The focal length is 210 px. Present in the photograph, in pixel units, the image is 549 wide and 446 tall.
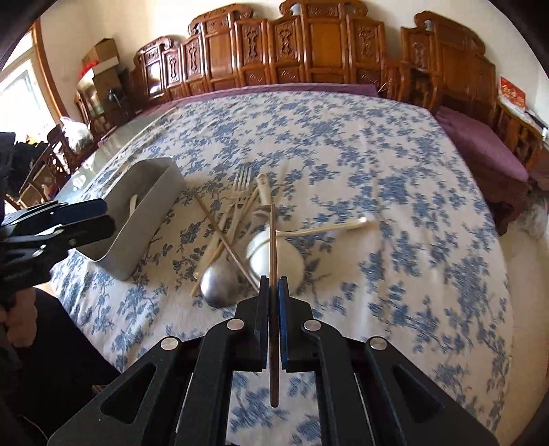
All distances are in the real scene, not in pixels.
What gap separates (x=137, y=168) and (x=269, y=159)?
256mm

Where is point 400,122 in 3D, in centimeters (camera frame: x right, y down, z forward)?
(31.3, -26.7, 39.9)

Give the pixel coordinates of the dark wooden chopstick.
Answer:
[273, 240]

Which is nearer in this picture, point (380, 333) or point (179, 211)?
point (380, 333)

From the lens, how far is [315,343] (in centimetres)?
7.2

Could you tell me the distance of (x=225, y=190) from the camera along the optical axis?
313mm

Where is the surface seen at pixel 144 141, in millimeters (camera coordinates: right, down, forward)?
(-411, -287, 542)

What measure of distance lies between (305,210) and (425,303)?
0.183m

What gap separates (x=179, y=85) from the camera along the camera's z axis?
1259 millimetres

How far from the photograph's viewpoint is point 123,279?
23.4 centimetres

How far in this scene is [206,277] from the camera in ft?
0.722

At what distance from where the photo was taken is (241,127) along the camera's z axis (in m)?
0.448

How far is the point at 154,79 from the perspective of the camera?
125.3 cm

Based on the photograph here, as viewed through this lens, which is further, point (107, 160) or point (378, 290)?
point (107, 160)

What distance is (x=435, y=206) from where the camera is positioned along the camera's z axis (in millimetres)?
238

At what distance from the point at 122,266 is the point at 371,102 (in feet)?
2.305

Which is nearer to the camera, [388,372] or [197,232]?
[388,372]

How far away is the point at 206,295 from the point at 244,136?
13.40 inches
